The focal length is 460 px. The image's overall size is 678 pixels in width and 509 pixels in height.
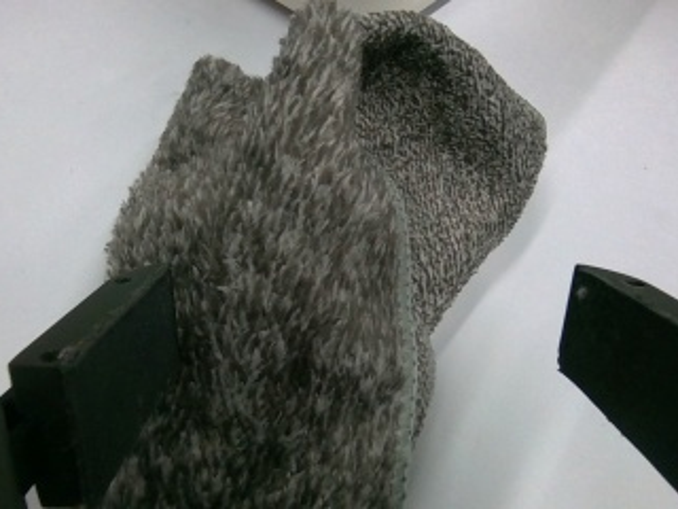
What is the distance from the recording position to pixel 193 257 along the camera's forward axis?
3.98 inches

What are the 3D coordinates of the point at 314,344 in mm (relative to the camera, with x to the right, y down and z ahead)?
(-5, 19, 99)

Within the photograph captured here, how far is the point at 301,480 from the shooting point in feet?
0.32

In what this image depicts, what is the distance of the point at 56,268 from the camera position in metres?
0.15

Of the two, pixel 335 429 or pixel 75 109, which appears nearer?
pixel 335 429

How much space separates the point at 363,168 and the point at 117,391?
0.08 metres

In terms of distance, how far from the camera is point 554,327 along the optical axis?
6.47 inches

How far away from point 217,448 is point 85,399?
0.140 ft

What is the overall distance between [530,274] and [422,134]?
6.7cm

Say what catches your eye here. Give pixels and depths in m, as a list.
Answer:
- grey fuzzy cloth (325,264): 0.104 m

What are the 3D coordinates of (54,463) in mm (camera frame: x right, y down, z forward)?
(-37, 27, 57)

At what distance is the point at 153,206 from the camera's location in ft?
0.36

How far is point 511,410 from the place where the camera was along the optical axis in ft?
0.48

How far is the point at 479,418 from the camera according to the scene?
144 mm

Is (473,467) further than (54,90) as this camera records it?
No

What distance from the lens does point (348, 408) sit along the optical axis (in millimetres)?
104

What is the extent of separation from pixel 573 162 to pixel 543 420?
0.397 ft

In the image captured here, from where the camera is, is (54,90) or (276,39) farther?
(276,39)
